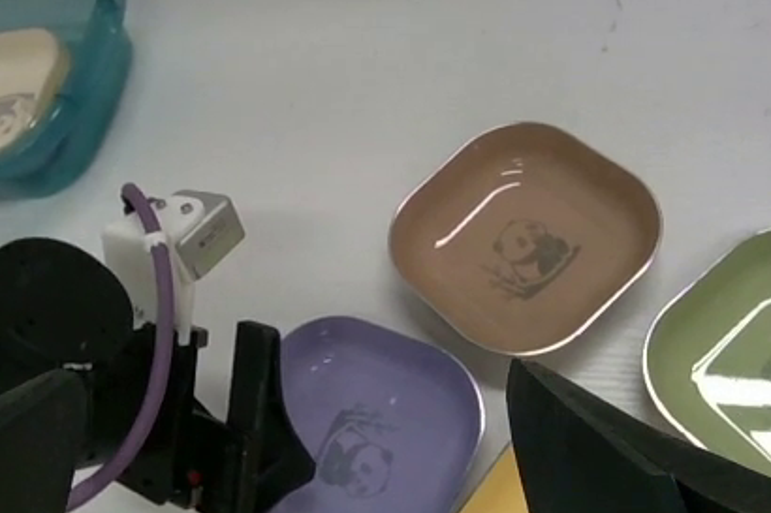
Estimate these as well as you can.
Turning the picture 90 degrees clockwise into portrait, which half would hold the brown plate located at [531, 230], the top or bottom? bottom
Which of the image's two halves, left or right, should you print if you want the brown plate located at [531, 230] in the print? right
